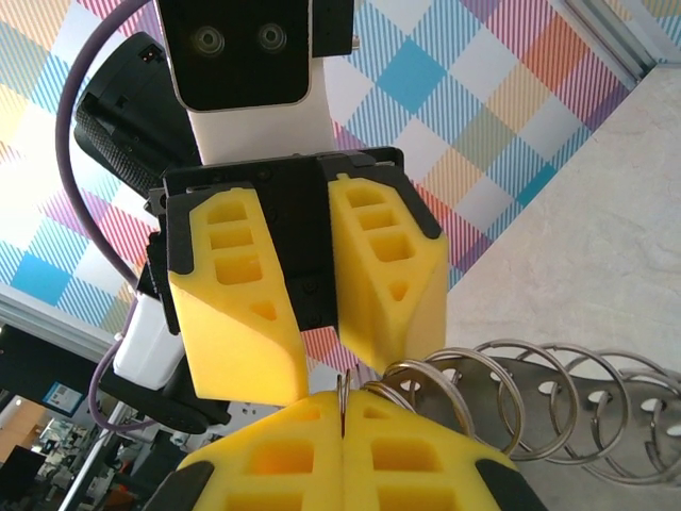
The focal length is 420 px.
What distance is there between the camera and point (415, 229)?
11.5 centimetres

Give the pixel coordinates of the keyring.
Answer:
[553, 394]

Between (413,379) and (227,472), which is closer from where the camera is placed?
(227,472)

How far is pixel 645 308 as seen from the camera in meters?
0.471

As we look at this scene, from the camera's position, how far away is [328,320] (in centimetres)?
16.5

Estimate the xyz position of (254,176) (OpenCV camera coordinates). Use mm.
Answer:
(-27, -27, 142)

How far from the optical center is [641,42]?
669mm

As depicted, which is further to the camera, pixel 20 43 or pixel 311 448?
pixel 20 43

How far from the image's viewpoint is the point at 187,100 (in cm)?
13.4

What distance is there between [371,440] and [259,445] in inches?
0.74

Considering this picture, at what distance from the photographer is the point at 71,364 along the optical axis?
3.027 ft

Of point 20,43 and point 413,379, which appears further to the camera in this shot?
point 20,43

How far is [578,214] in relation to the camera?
629mm

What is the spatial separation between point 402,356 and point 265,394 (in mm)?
31

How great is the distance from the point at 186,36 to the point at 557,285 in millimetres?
600

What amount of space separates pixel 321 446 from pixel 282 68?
11.4 centimetres

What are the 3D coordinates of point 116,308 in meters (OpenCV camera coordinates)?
(-0.438, 0.103, 0.832)

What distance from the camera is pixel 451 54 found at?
0.684m
